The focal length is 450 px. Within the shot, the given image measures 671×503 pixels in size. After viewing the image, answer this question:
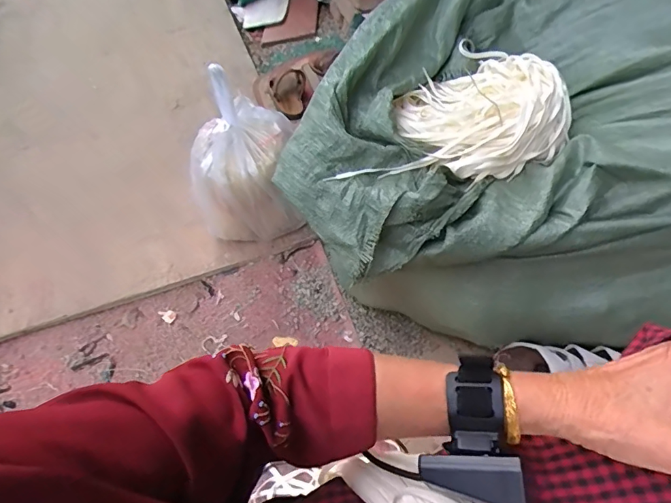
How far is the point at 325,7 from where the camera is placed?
167.0 cm

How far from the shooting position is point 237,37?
66.88 inches

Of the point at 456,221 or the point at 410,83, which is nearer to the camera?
the point at 456,221

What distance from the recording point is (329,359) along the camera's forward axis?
326 mm

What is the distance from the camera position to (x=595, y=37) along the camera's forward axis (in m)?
0.733

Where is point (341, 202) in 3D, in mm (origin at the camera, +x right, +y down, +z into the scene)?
(9, -66, 611)

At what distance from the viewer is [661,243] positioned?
24.04 inches

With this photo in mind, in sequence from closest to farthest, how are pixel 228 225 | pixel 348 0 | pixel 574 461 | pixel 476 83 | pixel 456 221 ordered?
pixel 574 461, pixel 456 221, pixel 476 83, pixel 228 225, pixel 348 0

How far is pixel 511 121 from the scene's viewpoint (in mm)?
628

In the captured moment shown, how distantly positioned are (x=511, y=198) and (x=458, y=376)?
389mm

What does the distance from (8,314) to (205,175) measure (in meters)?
0.482

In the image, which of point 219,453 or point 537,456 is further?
point 537,456

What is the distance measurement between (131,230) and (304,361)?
4.277 feet

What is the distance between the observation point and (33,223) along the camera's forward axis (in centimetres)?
126.6

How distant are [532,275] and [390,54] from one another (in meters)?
0.408

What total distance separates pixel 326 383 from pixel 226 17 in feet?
5.491

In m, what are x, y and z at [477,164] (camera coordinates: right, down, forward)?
(0.198, -0.121, 0.634)

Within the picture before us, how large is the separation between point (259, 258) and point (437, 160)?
46.5 centimetres

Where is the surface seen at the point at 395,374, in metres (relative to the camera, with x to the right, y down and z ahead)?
(0.042, 0.086, 0.316)

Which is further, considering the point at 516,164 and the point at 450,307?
the point at 450,307

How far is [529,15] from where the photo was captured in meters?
0.779

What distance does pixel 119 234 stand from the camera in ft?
4.849

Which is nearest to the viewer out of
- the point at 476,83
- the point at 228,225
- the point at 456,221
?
the point at 456,221
